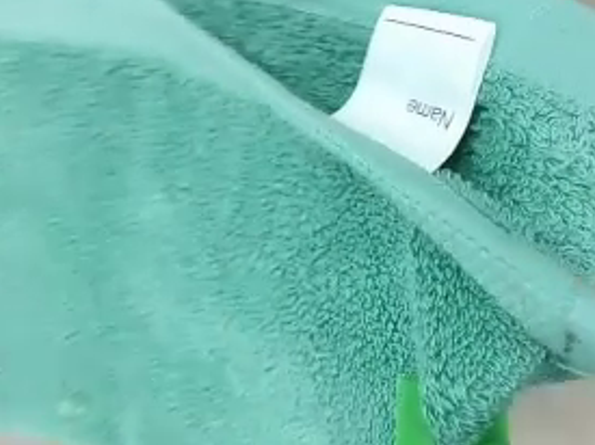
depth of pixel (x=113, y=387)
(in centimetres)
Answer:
The depth is 25 cm.
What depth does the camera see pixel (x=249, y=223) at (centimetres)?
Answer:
Estimated at 22 cm.
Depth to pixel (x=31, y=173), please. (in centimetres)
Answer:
23 cm, roughly.
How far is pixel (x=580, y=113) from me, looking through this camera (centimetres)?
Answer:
It's 18 cm away.
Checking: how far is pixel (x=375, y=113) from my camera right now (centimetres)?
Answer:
Approximately 19 cm.
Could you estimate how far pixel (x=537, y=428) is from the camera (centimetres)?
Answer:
It's about 26 cm away.
